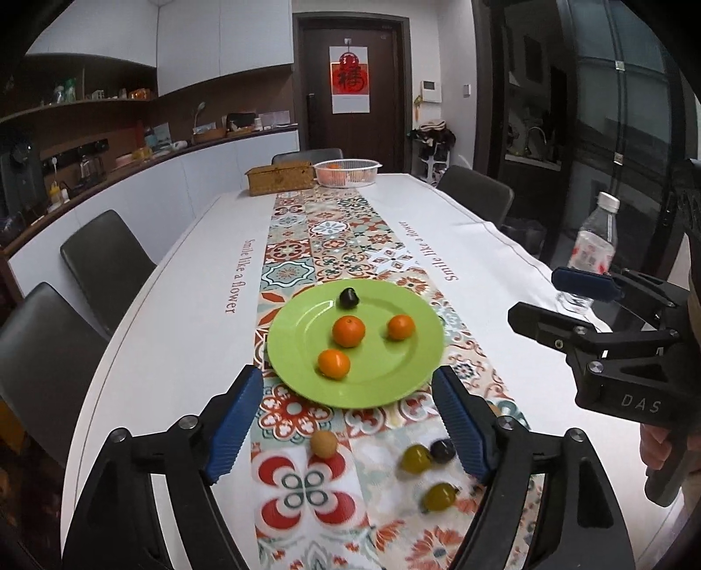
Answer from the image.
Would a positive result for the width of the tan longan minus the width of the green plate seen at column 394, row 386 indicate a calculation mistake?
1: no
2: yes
2
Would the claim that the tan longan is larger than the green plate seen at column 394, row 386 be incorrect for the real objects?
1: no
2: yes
2
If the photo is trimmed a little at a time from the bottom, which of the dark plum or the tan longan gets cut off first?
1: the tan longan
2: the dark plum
1
